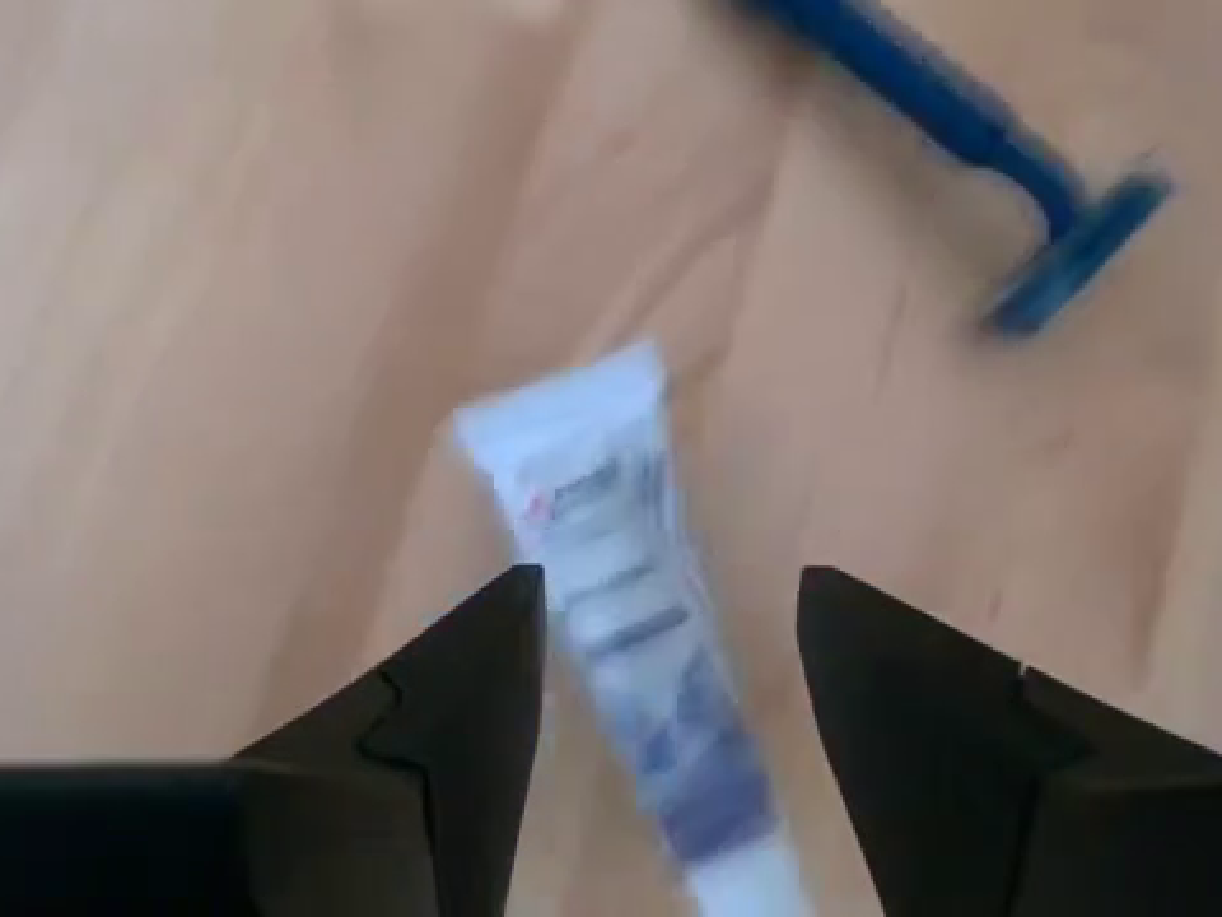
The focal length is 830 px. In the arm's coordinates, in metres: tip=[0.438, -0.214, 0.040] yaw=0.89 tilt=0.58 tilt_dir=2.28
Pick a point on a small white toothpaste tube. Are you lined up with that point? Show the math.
Small white toothpaste tube: at (635, 648)
Going straight down, the gripper lands at: (646, 618)
Gap right in the picture ≈ -0.002 m
Gap up in the picture ≈ -0.004 m
Picture right, in the arm's axes = (cos(yaw), sin(yaw)) = (cos(0.89), sin(0.89)) = (0.629, 0.777)
Picture up, in the arm's axes = (-sin(yaw), cos(yaw)) = (-0.777, 0.629)
Move = gap right × picture right + gap up × picture up = -0.002 × (0.629, 0.777) + (-0.004) × (-0.777, 0.629) = (0.002, -0.004) m
Target = tip + move = (0.438, -0.214) + (0.002, -0.004) = (0.440, -0.218) m
Length of the move = √(0.002² + (-0.004)²) = 0.004 m
Lined up (within 0.02 m)? 0.004 < 0.02, so yes
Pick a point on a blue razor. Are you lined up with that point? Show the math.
Blue razor: at (958, 141)
Going straight down, the gripper lands at: (646, 618)
Gap right in the picture ≈ 0.055 m
Gap up in the picture ≈ 0.083 m
Picture right, in the arm's axes = (cos(yaw), sin(yaw)) = (cos(0.89), sin(0.89)) = (0.629, 0.777)
Picture up, in the arm's axes = (-sin(yaw), cos(yaw)) = (-0.777, 0.629)
Move = gap right × picture right + gap up × picture up = 0.055 × (0.629, 0.777) + 0.083 × (-0.777, 0.629) = (-0.030, 0.095) m
Target = tip + move = (0.438, -0.214) + (-0.030, 0.095) = (0.408, -0.119) m
Length of the move = √((-0.030)² + 0.095²) = 0.100 m
Lined up (within 0.02 m)? 0.100 ≥ 0.02, so no
